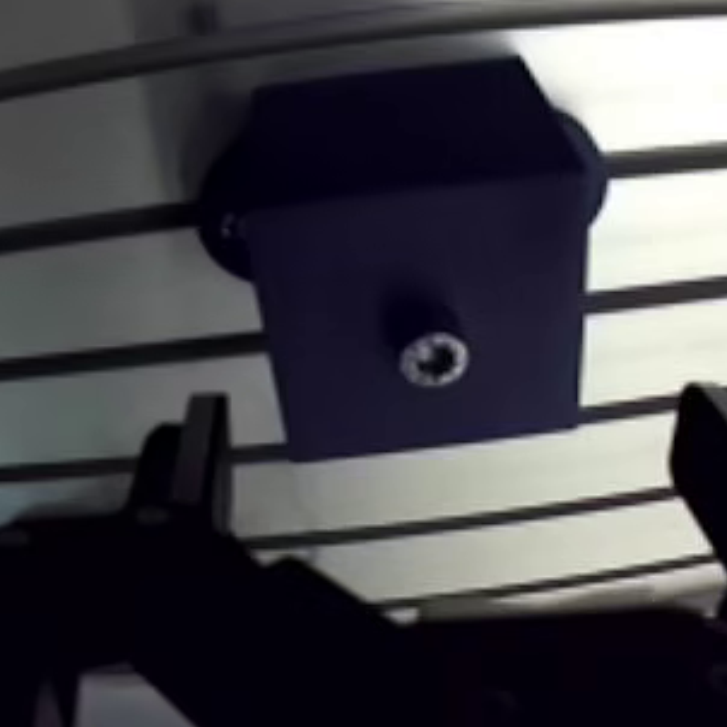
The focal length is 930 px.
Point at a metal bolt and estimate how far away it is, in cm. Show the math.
Pixel: (436, 355)
Opposite edges: (400, 359), (468, 359)
Apparent size = 468 - 400 = 68 px
True size ≈ 1.5 cm
Distance from the camera = focal length · true size / apparent size = 930 · 1.5 / 68 = 20.5 cm
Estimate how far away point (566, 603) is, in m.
0.39
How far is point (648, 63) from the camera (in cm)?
24.2
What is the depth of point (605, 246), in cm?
27.8
